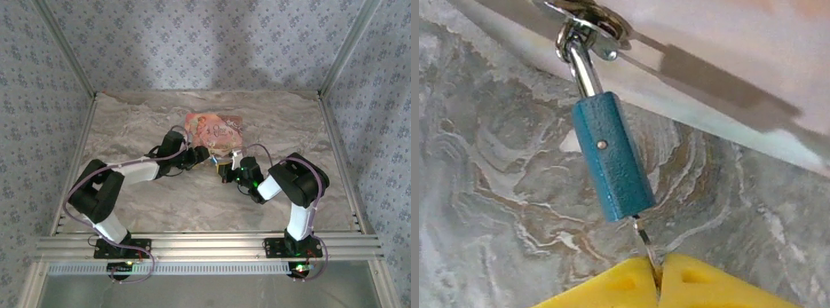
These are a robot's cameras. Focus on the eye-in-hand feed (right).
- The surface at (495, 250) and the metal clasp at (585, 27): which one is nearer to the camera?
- the metal clasp at (585, 27)
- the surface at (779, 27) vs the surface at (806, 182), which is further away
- the surface at (806, 182)
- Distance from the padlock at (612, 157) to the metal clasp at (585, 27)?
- approximately 27 mm
